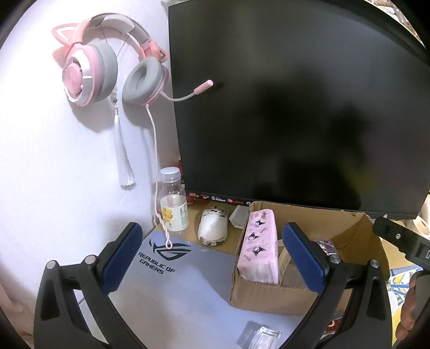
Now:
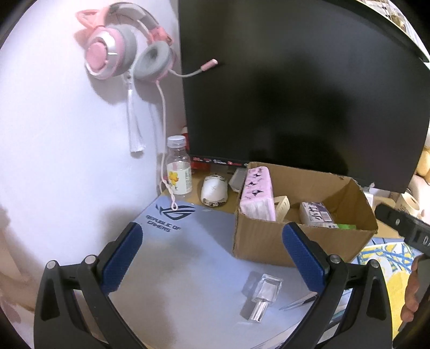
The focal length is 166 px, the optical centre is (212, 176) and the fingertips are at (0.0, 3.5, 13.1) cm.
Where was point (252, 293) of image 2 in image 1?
[248, 343]
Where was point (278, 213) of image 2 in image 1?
[280, 265]
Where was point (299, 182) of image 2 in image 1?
[307, 222]
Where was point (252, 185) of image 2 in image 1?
[254, 238]
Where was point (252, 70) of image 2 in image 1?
[253, 92]
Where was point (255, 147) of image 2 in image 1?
[259, 181]
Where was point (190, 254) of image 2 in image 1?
[185, 300]
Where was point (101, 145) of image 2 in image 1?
[87, 179]
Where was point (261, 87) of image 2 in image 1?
[264, 111]
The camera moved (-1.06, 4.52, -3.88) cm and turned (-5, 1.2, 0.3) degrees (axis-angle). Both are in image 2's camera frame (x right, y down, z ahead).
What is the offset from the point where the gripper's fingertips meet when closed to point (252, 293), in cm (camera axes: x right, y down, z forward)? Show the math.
Match in image 1: (248, 343)
Lens distortion: too large to triangulate
Depth by eye ≈ 19.2 cm
Right of the camera ≈ 5.7 cm
Down from the camera ≈ 17.0 cm
Offset = (right, down, depth) - fingertips = (5.7, 17.0, 19.2) - (0.0, 3.5, 13.1) = (5.7, 13.5, 6.1) cm
Between the fingers? no
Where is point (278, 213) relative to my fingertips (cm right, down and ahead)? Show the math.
Match in image 1: (280, 265)
Lens distortion: too large to triangulate
Depth by eye ≈ 26.1 cm
Right of the camera ≈ 11.1 cm
Down from the camera ≈ 6.3 cm
Offset = (right, down, depth) - fingertips = (11.1, 6.3, 26.1) - (0.0, 3.5, 13.1) = (11.1, 2.8, 13.0) cm
Between the fingers? no
